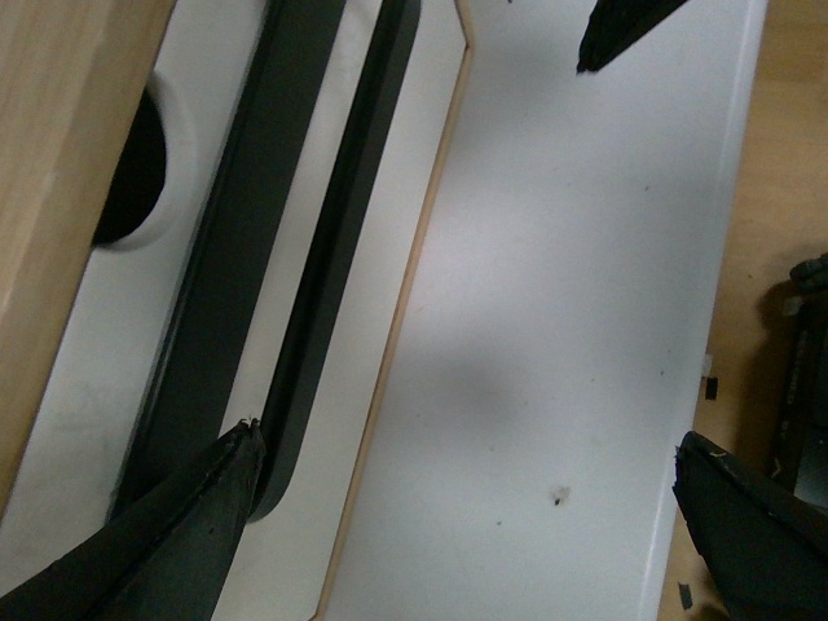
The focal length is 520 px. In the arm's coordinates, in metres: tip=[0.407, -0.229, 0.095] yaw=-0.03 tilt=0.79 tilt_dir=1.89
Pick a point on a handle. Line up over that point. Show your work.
Handle: at (325, 259)
Going straight down, the gripper lands at: (535, 427)
Error right in the image ≈ -0.050 m
Error up in the image ≈ 0.050 m
Image right, in the arm's axes = (cos(yaw), sin(yaw)) = (cos(-0.03), sin(-0.03)) = (1.000, -0.030)
Image up, in the arm's axes = (-sin(yaw), cos(yaw)) = (0.030, 1.000)
Move = error right × image right + error up × image up = -0.050 × (1.000, -0.030) + 0.050 × (0.030, 1.000) = (-0.049, 0.052) m
New position = tip + move = (0.407, -0.229) + (-0.049, 0.052) = (0.358, -0.177) m
Distance to move = √((-0.049)² + 0.052²) = 0.071 m
Lined up to begin with (within 0.02 m)? 0.071 ≥ 0.02, so no
